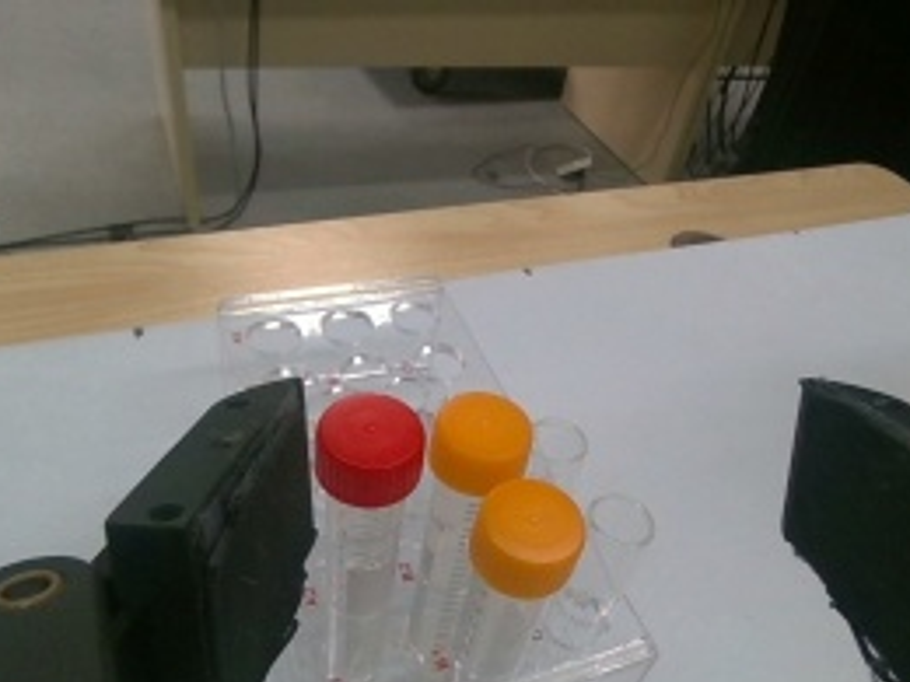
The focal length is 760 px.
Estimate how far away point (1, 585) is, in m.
0.066
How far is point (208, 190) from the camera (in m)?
1.694
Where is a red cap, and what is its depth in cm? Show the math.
Position in the image: (372, 435)
Endpoints: (371, 393), (371, 505)
Size in pixels = 505 − 393 = 112 px
True size ≈ 2.2 cm
Distance from the camera = focal length × true size / size in pixels = 760 × 2.2 / 112 = 14.9 cm
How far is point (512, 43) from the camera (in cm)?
154.4
